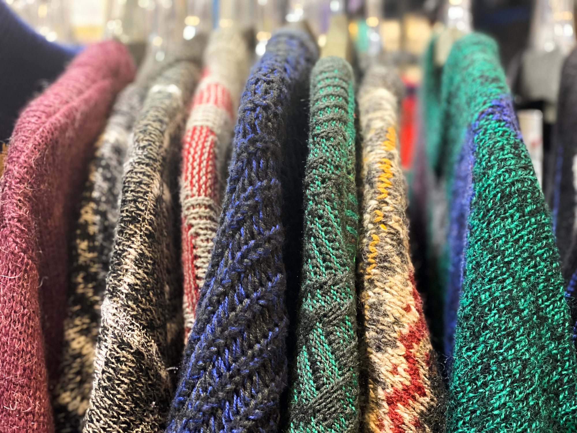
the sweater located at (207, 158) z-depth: 53 centimeters
